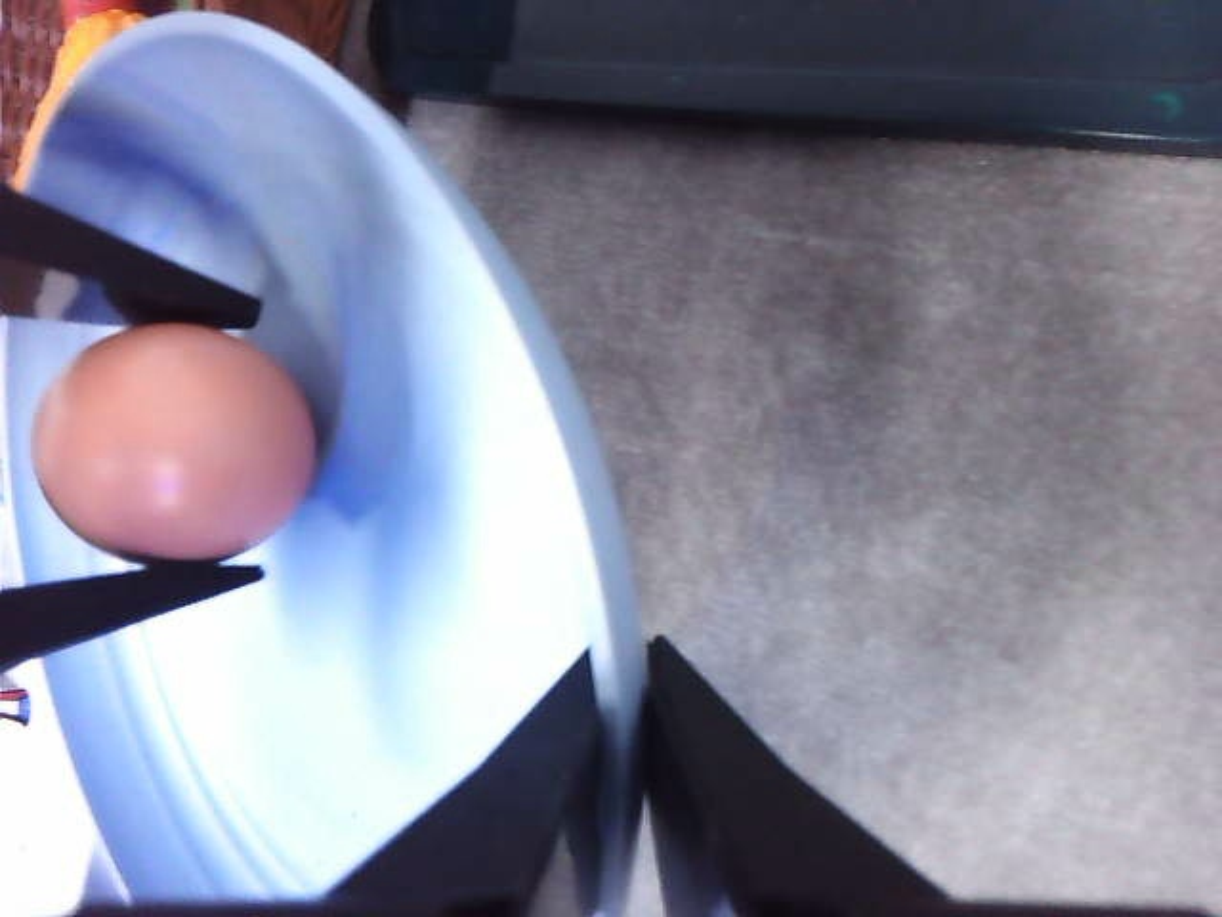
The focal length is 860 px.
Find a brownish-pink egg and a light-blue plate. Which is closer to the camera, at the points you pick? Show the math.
Brownish-pink egg: at (176, 447), depth ~ 13.8 cm
Light-blue plate: at (264, 730), depth ~ 18.7 cm
Comparison: 13.8 < 18.7
Answer: brownish-pink egg
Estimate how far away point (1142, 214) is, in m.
0.161
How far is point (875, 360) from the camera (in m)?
0.189
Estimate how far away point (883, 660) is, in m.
0.186
